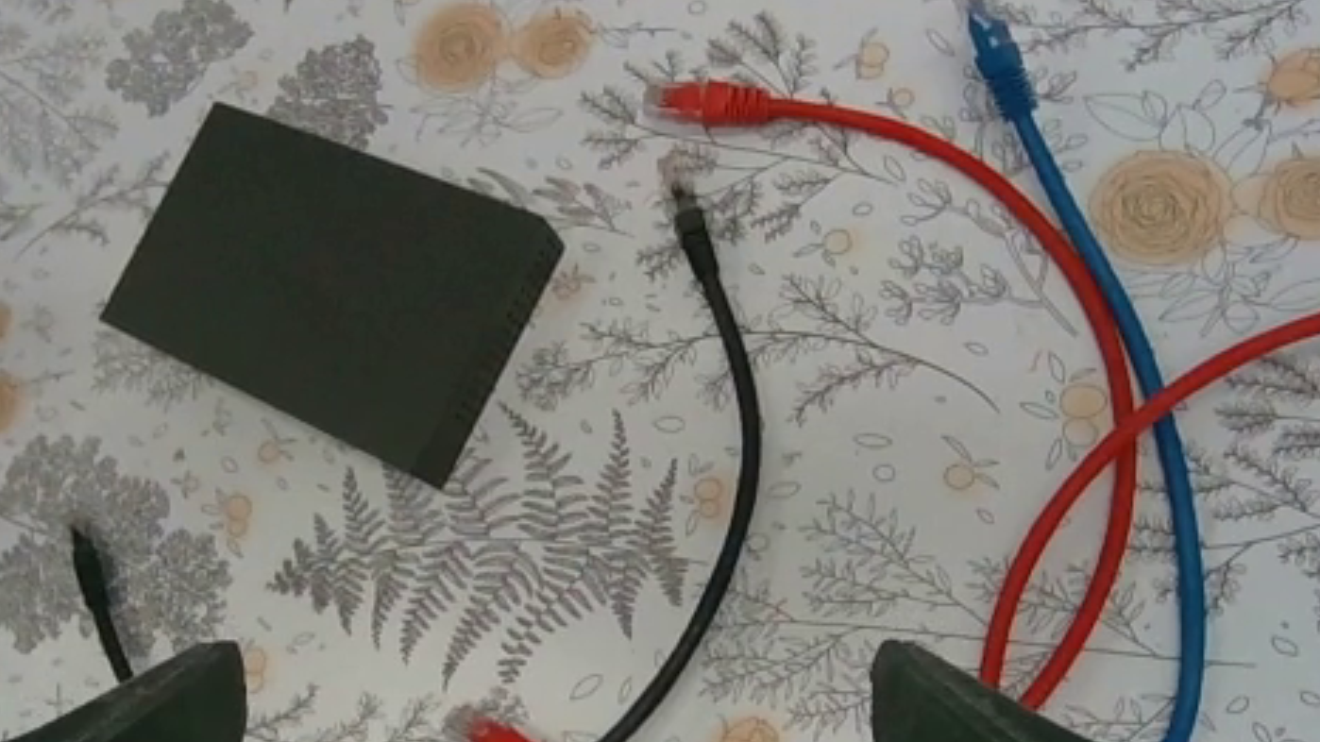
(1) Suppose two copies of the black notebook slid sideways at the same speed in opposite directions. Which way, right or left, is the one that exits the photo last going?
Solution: right
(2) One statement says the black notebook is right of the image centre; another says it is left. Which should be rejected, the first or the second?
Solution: the first
